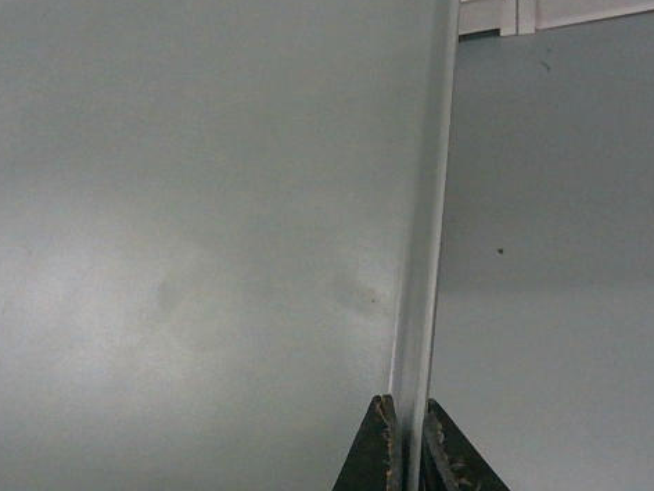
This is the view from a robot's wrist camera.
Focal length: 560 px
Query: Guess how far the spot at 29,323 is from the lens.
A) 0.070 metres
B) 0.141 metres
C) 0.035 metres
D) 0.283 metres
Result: B)
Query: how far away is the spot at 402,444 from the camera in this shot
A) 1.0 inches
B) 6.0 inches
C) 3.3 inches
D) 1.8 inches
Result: C)
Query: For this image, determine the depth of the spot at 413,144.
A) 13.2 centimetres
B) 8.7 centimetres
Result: A)
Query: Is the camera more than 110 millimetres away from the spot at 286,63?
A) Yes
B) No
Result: A)
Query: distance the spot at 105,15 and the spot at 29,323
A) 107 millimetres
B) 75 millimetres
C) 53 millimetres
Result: A)
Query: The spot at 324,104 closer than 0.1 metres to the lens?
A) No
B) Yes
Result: A)
